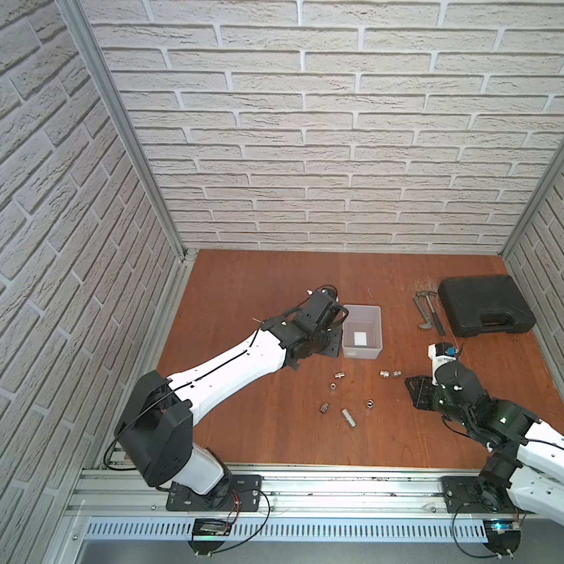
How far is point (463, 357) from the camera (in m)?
0.976
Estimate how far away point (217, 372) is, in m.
0.488
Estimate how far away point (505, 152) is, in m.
0.973
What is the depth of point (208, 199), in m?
1.101
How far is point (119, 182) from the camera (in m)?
0.903
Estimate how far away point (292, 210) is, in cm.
113.8
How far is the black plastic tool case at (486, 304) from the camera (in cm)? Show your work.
Endpoints: (445, 307), (526, 300)
True size ≈ 24.8 cm
Size in pixels = sqrt((526 - 445)^2 + (307 - 300)^2) = 81 px
Focal length ≈ 340 px
Distance from the camera = focal length * true size / size in pixels = 340 * 24.8 / 81 = 104.1 cm
